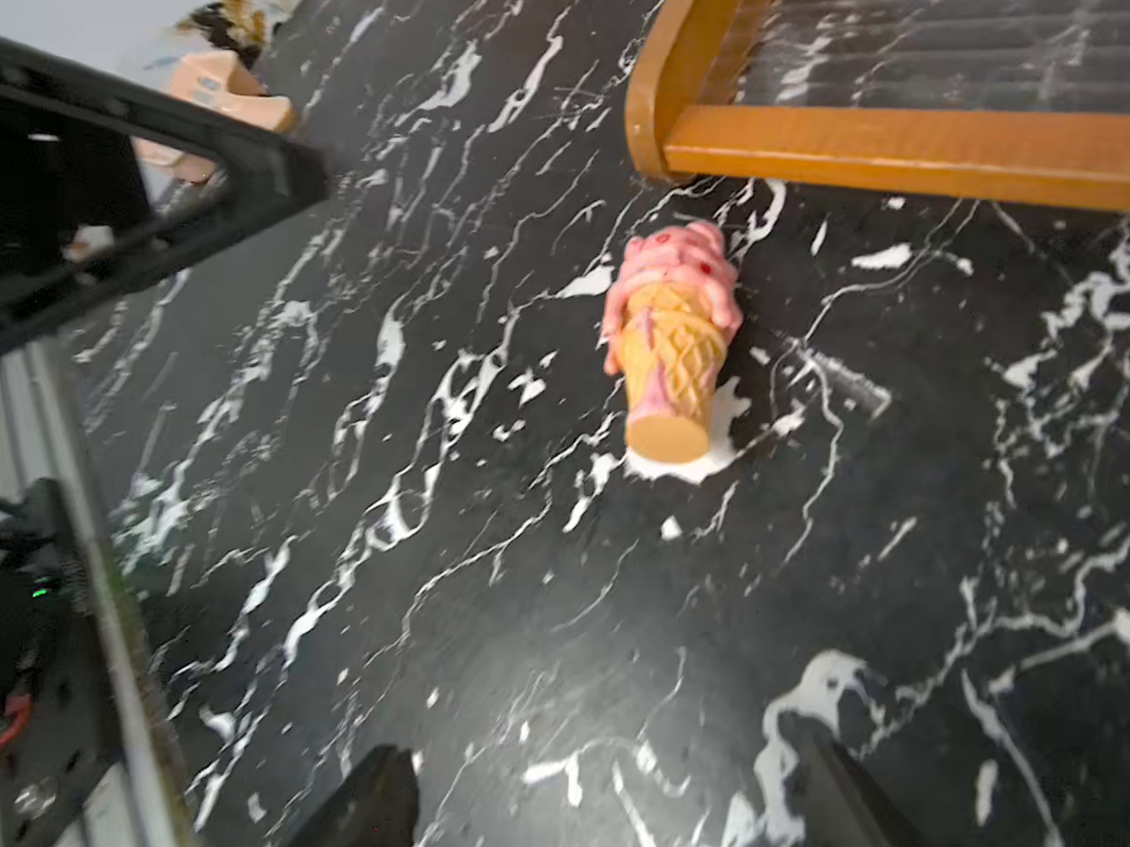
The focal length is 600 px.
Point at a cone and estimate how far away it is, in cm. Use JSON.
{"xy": [672, 349], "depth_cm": 15.9}
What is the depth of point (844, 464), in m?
0.16
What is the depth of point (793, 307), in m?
0.18
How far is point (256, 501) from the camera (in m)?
0.27
